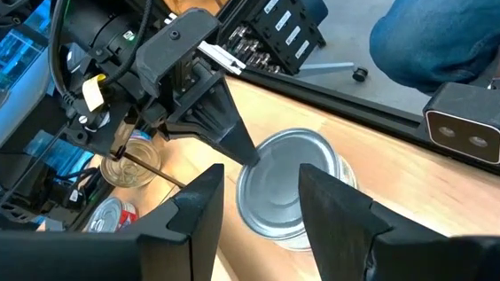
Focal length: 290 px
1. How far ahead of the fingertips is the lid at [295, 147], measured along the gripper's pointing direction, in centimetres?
about 10.8 cm
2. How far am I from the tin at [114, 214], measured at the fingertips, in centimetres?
about 37.0 cm
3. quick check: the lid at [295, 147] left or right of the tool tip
right
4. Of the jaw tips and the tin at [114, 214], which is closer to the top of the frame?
the jaw tips
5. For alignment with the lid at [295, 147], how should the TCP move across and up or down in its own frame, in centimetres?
3.4 cm to the right, 3.8 cm down
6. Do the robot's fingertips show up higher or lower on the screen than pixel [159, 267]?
higher
